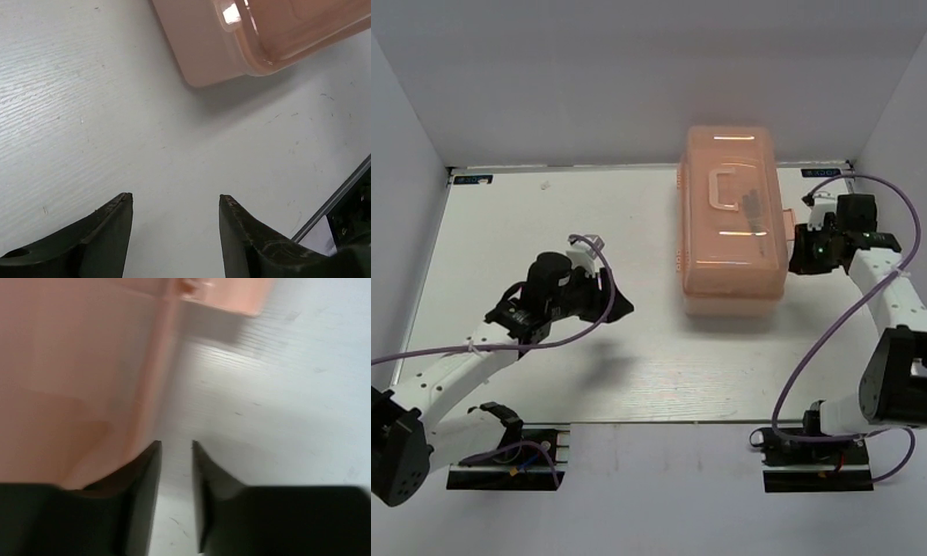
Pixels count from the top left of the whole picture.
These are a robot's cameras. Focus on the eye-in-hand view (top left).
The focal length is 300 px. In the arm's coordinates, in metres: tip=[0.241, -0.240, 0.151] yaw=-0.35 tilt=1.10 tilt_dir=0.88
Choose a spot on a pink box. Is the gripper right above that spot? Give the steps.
Pink box: at (251, 37)
Where the gripper would land: (95, 198)
Gap right in the picture ≈ 0.073 m
Gap up in the picture ≈ 0.119 m
Picture right, in the arm's axes = (cos(yaw), sin(yaw)) = (cos(-0.35), sin(-0.35)) = (0.939, -0.343)
Picture up, in the arm's axes = (-sin(yaw), cos(yaw)) = (0.343, 0.939)
Move = gap right × picture right + gap up × picture up = 0.073 × (0.939, -0.343) + 0.119 × (0.343, 0.939) = (0.109, 0.087) m
New position = tip + move = (0.241, -0.240) + (0.109, 0.087) = (0.350, -0.153) m
Length of the move = √(0.109² + 0.087²) = 0.139 m
Lined up (within 0.02 m)? 0.139 ≥ 0.02, so no
